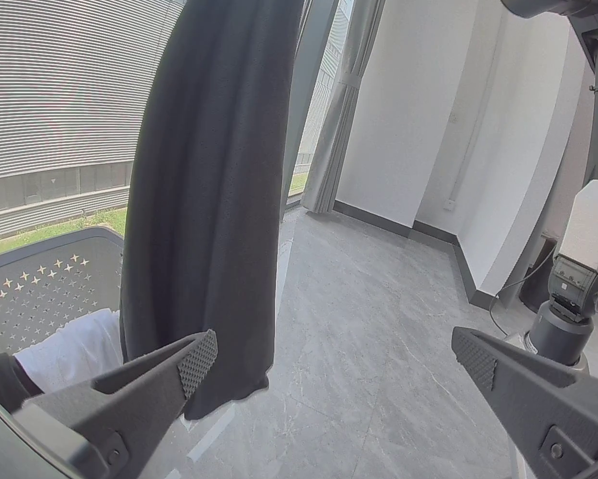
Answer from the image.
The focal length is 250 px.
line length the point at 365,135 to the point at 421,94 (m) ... 0.48
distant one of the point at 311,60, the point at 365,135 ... point at 365,135
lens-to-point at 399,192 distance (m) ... 1.62
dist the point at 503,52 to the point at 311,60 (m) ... 1.51
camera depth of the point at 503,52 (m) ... 1.17
